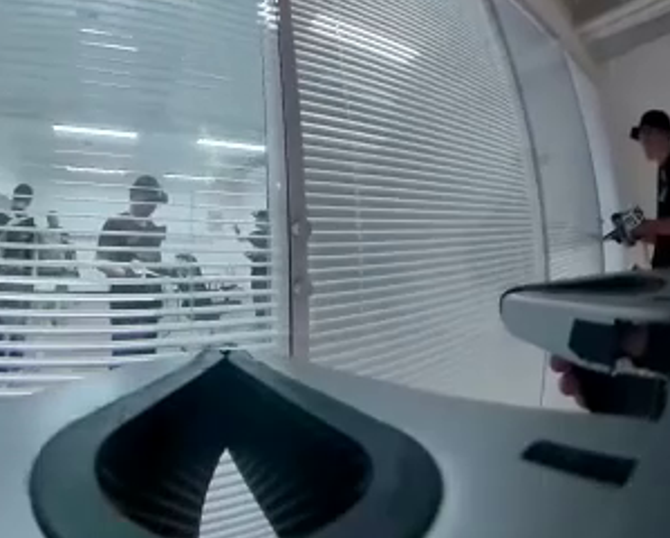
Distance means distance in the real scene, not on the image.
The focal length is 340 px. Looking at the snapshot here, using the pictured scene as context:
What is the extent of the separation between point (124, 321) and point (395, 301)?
0.484 m

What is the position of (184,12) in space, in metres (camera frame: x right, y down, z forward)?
(-0.214, -0.404, 0.396)

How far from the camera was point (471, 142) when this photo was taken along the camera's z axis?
2.868 feet

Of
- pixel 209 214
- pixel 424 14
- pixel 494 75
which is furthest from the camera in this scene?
pixel 494 75

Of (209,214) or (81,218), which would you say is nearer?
(81,218)

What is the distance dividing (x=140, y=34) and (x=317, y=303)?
1.657ft

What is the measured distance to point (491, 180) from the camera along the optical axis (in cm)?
93.3

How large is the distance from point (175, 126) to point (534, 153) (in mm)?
1173

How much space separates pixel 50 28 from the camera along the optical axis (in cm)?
27.1

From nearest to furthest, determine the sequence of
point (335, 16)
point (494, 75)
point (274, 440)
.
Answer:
point (274, 440), point (335, 16), point (494, 75)

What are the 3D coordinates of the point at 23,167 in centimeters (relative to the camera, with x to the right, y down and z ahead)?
(-37.0, -11.1, 28.0)

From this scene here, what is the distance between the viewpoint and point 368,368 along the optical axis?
64.2 cm

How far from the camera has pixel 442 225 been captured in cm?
77.6

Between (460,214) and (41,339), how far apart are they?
0.850m

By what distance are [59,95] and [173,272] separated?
291 mm

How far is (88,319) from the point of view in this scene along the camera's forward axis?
1.139 ft

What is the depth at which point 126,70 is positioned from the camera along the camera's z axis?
35.1cm

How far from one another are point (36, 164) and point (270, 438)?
16.79 inches

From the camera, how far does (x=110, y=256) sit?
1.188ft

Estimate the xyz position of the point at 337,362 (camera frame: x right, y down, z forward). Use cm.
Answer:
(0.7, 15.7, 59.4)

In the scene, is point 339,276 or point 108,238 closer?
point 108,238

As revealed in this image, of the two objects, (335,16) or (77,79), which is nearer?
(77,79)

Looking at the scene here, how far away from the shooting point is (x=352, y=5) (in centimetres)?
62.3
